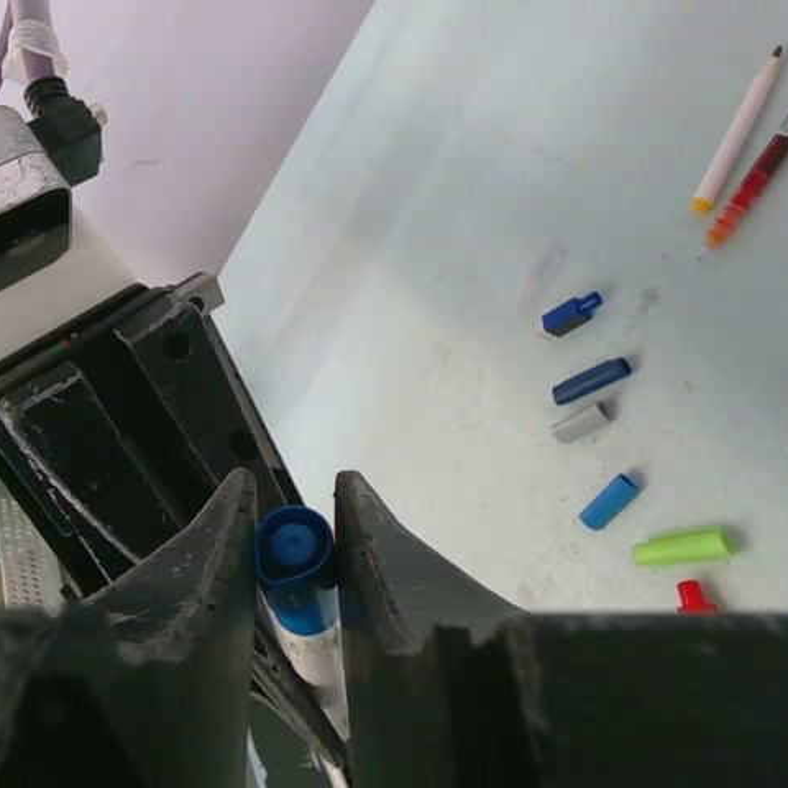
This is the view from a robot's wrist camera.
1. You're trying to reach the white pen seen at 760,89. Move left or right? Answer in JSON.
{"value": "right"}
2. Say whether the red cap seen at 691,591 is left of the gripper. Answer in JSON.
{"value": false}
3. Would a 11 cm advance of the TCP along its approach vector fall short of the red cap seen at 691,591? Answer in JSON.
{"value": false}
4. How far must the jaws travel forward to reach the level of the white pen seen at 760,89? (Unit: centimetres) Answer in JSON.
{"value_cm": 25.6}
